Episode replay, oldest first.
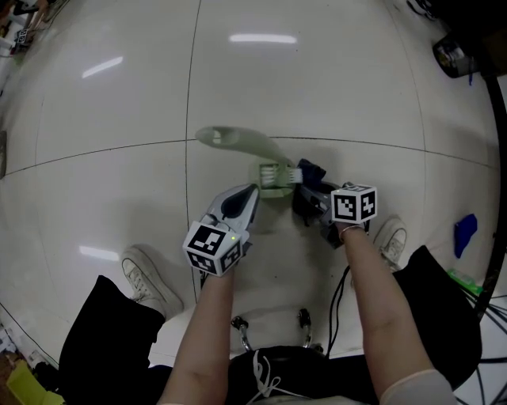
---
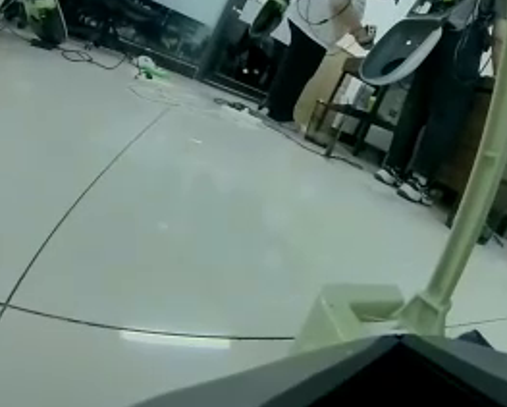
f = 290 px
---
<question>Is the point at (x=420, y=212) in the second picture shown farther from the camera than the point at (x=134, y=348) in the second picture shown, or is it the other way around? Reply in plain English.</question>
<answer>The point at (x=420, y=212) in the second picture shown is deeper.</answer>
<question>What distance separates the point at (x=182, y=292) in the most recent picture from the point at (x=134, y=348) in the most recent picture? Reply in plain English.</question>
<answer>About 8.0 cm.</answer>
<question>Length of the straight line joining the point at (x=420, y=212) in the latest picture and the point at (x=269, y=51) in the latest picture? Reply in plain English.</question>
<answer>It's about 286.2 cm.</answer>
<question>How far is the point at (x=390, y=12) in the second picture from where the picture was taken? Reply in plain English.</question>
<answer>278.5 cm from the camera.</answer>
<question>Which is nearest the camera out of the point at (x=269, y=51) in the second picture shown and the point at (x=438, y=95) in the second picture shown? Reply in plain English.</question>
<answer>The point at (x=438, y=95) in the second picture shown is the nearer one.</answer>
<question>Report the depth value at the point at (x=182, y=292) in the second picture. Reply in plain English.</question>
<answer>Roughly 28.6 cm from the viewpoint.</answer>
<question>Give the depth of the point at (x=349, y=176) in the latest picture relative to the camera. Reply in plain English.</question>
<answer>118.0 cm or so.</answer>
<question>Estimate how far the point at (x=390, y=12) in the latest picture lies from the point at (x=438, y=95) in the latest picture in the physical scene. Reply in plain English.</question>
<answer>It's about 244.7 cm.</answer>
